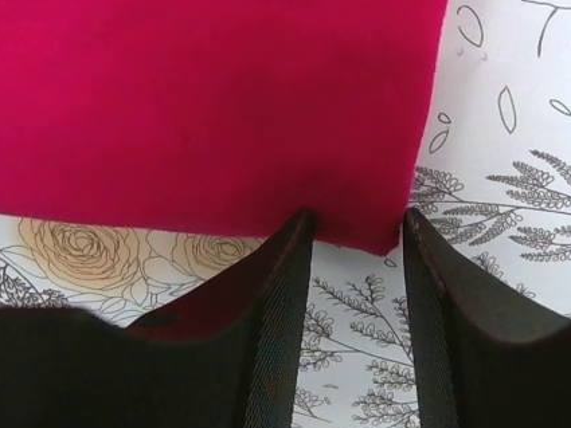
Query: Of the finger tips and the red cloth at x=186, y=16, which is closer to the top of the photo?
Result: the red cloth at x=186, y=16
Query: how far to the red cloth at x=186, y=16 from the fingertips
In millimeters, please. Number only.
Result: 70
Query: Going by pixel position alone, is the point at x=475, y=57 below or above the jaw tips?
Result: above
